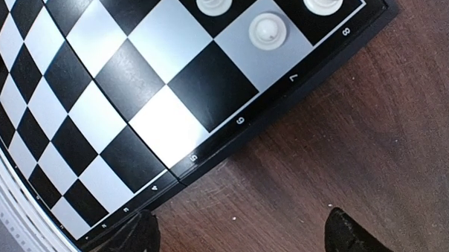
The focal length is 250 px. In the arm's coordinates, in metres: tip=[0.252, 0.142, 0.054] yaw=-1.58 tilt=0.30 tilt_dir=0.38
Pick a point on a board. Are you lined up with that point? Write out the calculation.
Board: at (129, 91)
Going straight down, the gripper lands at: (250, 174)
Gap right in the image ≈ -0.058 m
Gap up in the image ≈ 0.050 m
Image right, in the arm's axes = (cos(yaw), sin(yaw)) = (cos(-1.58), sin(-1.58)) = (-0.009, -1.000)
Image up, in the arm's axes = (-sin(yaw), cos(yaw)) = (1.000, -0.009)
Move = gap right × image right + gap up × image up = -0.058 × (-0.009, -1.000) + 0.050 × (1.000, -0.009) = (0.051, 0.058) m
Goal = tip + move = (0.252, 0.142) + (0.051, 0.058) = (0.303, 0.200) m
Distance to move = √(0.051² + 0.058²) = 0.077 m
Lined up (within 0.02 m)? 0.077 ≥ 0.02, so no
